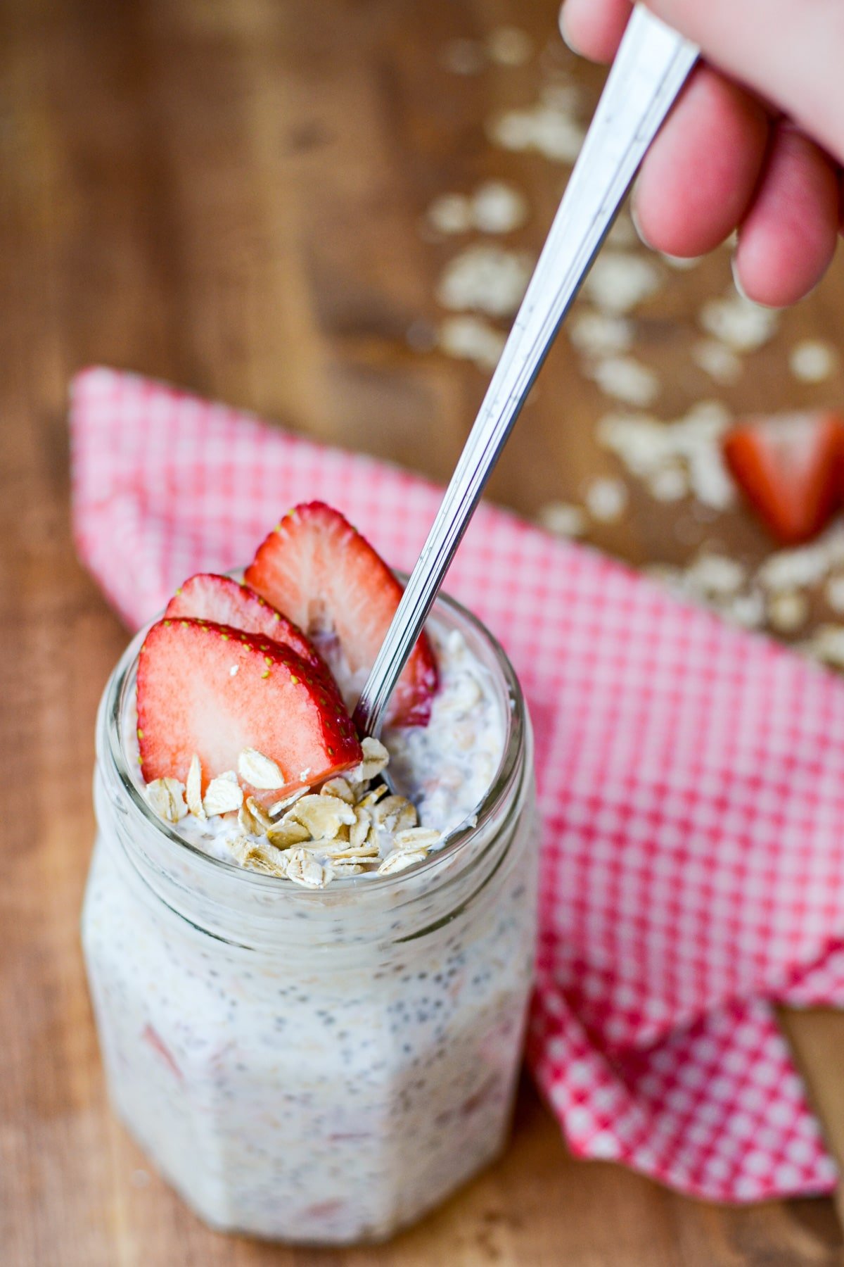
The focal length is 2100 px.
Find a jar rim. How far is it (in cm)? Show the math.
Location: (346, 885)
Opposite edges: (122, 785), (520, 755)
Apparent size = √((520 - 122)² + (785 - 755)²) = 399 px
Real size ≈ 7.0 cm
Distance from the camera = focal length · real size / apparent size = 2100 · 7.0 / 399 = 36.8 cm
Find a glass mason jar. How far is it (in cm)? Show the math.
Location: (315, 1004)
Opposite edges: (183, 1196), (518, 684)
Apparent size = √((518 - 183)² + (1196 - 684)²) = 612 px
Real size ≈ 11.4 cm
Distance from the camera = focal length · real size / apparent size = 2100 · 11.4 / 612 = 39.1 cm
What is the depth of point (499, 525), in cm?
52.9
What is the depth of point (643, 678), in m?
0.513
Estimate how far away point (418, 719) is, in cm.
38.7
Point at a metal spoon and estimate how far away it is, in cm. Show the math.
Location: (541, 314)
Opposite edges: (359, 730), (663, 25)
Apparent size = √((663 - 359)² + (730 - 25)²) = 768 px
Real size ≈ 11.6 cm
Distance from the camera = focal length · real size / apparent size = 2100 · 11.6 / 768 = 31.7 cm
